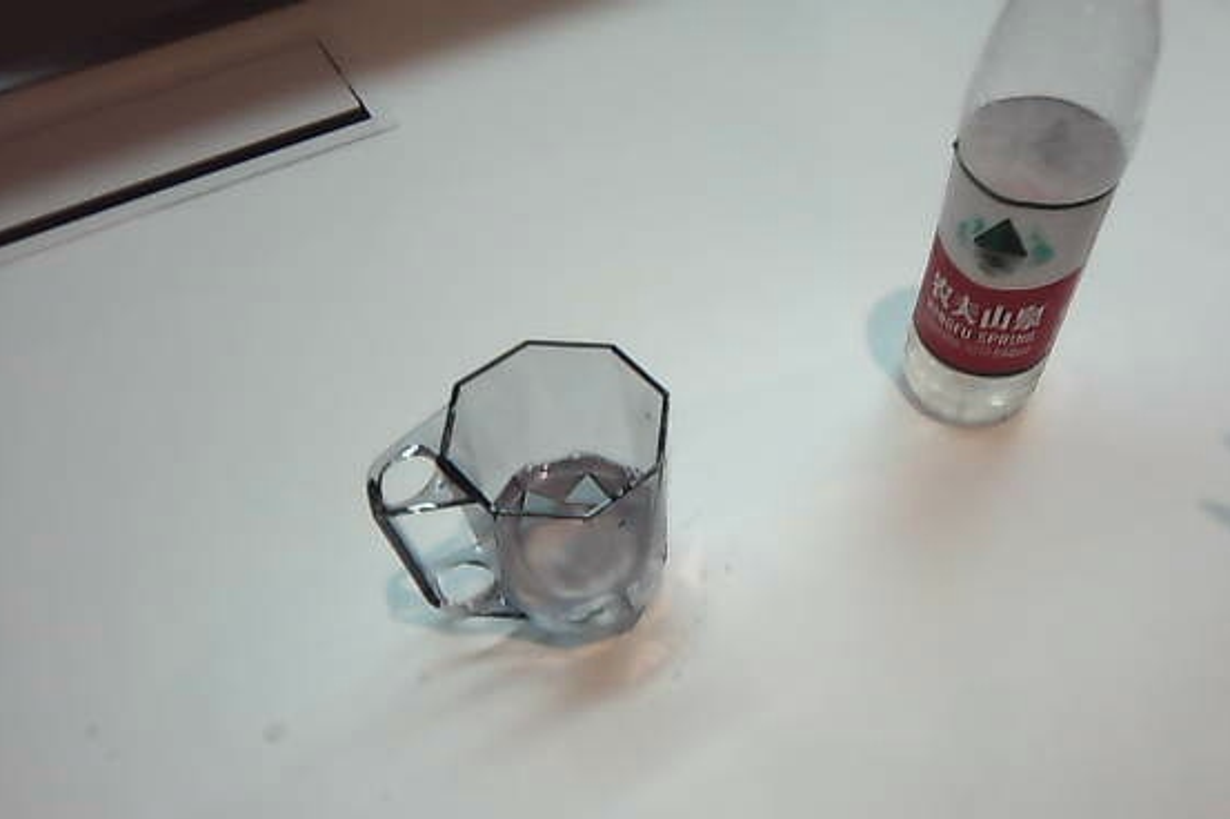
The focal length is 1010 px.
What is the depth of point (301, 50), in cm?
63.9
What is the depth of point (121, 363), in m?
0.501
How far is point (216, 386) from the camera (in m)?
0.493
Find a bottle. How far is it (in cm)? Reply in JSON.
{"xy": [1055, 105], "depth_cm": 34.6}
